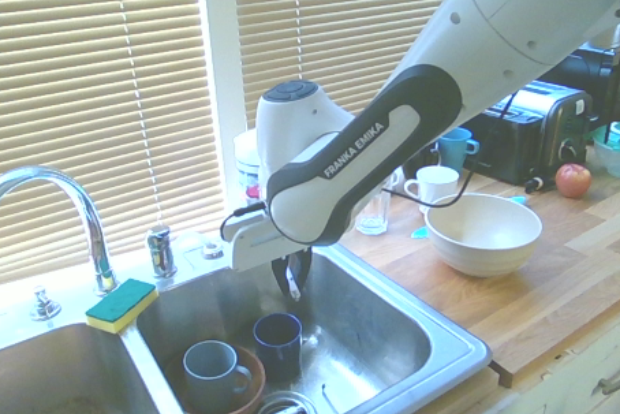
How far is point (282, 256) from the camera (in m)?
0.783
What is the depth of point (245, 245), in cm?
72.7
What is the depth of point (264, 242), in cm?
74.1
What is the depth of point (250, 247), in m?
0.735
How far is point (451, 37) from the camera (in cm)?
44.4
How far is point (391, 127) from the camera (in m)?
0.474
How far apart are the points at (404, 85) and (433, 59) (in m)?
0.031
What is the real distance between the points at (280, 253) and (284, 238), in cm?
3.4
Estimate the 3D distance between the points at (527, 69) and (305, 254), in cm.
45.2
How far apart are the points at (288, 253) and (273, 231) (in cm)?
6.1
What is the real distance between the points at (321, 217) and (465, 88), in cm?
19.1
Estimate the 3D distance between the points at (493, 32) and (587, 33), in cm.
7.1
